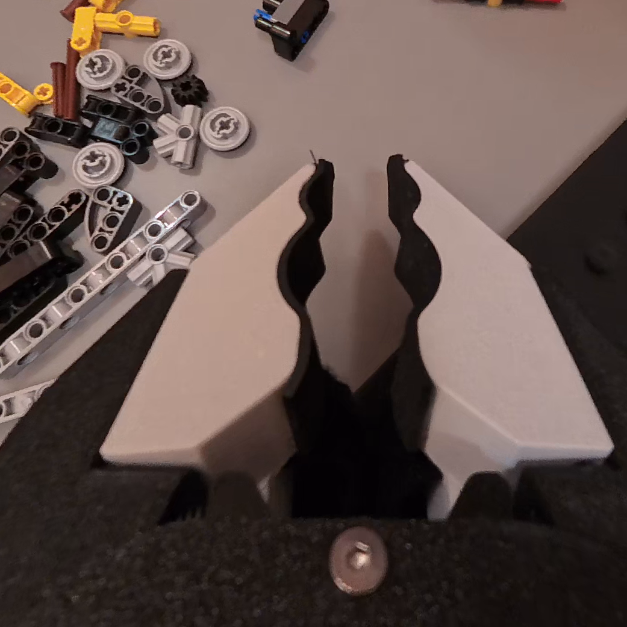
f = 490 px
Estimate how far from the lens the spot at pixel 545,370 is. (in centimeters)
7.4 cm.
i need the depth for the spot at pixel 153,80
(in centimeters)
18.2 cm.
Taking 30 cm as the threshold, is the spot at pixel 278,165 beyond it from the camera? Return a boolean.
False
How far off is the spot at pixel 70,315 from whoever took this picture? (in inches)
6.8 in.
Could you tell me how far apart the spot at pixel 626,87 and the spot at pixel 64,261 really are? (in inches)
8.7 in.
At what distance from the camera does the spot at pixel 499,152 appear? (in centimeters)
17.2 cm.
